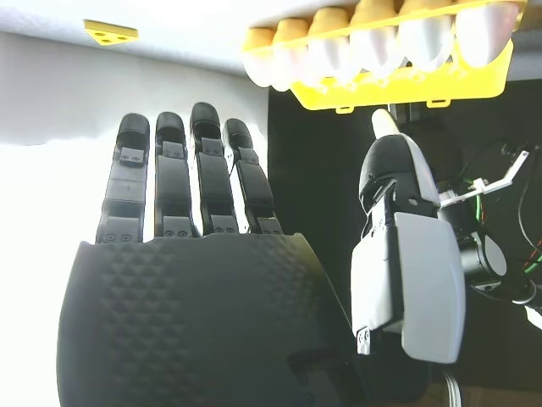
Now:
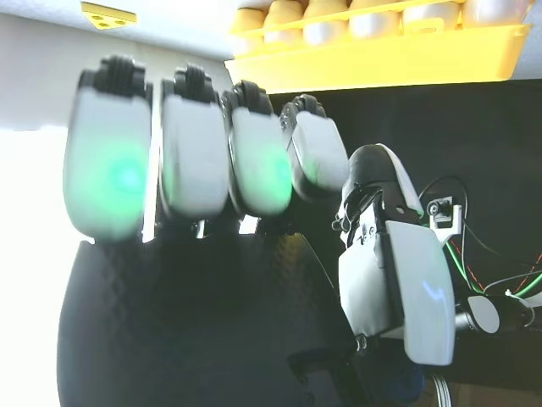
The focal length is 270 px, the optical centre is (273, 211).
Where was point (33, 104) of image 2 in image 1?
[38, 120]
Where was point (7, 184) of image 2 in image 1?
[14, 199]
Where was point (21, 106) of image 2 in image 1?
[27, 122]
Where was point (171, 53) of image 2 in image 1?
[172, 66]
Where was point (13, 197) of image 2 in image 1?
[20, 212]
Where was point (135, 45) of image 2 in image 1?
[136, 59]
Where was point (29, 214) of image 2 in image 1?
[35, 227]
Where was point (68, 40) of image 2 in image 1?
[71, 56]
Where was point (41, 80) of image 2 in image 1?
[45, 97]
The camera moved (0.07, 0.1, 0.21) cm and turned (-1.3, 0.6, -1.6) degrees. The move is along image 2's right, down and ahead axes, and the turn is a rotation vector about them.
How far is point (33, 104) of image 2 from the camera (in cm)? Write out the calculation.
In image 1: (38, 120)
Lens distortion: too large to triangulate
Depth ≈ 31.6 cm
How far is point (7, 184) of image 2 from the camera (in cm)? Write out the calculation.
In image 1: (14, 199)
Lens distortion: too large to triangulate
Depth ≈ 30.5 cm
